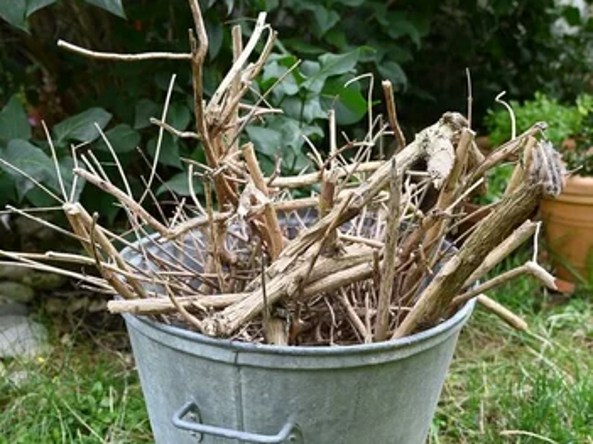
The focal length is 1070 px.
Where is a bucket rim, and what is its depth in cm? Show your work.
Pixel: (304, 351)
Opposite edges: (129, 324), (470, 314)
Size in pixels = √((470 − 129)² + (324 − 314)²) = 341 px
Actual size ≈ 34.1 cm
Depth = focal length × actual size ÷ size in pixels = 1070 × 34.1 ÷ 341 = 107.0 cm
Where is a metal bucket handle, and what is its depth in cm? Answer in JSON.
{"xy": [245, 436], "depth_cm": 102.5}
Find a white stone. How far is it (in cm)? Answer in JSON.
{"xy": [16, 341], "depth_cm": 163.0}
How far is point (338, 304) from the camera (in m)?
1.194
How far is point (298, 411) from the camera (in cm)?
103.8
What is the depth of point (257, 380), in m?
1.020
